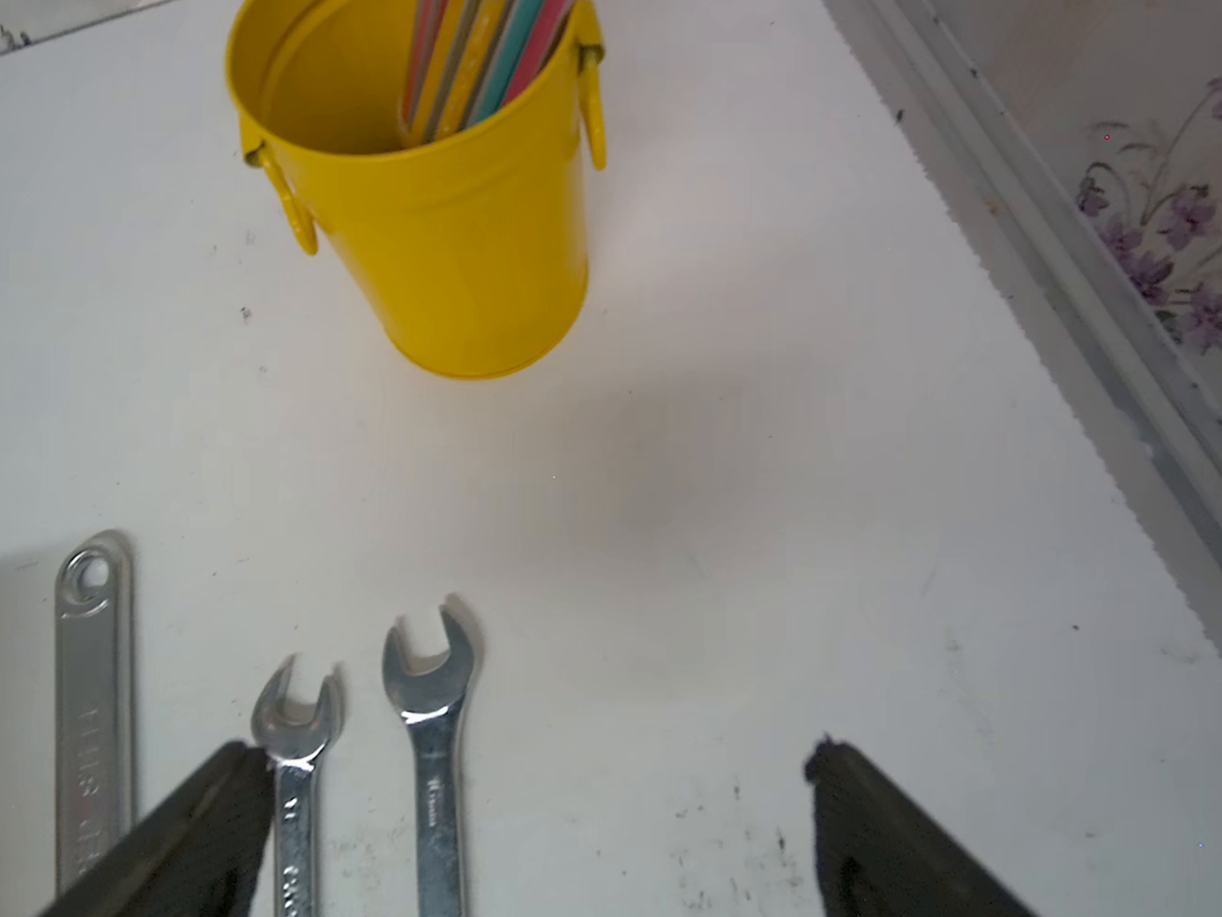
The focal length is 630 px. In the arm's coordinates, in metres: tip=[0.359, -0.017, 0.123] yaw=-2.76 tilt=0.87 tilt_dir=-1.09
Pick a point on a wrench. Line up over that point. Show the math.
Wrench: at (427, 697)
Going straight down, the gripper lands at: (566, 740)
Offset right in the picture ≈ -0.047 m
Offset up in the picture ≈ 0.012 m
Picture right, in the arm's axes = (cos(yaw), sin(yaw)) = (cos(-2.76), sin(-2.76)) = (-0.928, -0.372)
Picture up, in the arm's axes = (-sin(yaw), cos(yaw)) = (0.372, -0.928)
Move = offset right * picture right + offset up * picture up = -0.047 * (-0.928, -0.372) + 0.012 * (0.372, -0.928) = (0.048, 0.006) m
Target = tip + move = (0.359, -0.017) + (0.048, 0.006) = (0.407, -0.011) m
Distance to move = sqrt(0.048^2 + 0.006^2) = 0.048 m
Lined up to begin with (within 0.02 m)? 0.048 >= 0.02, so no
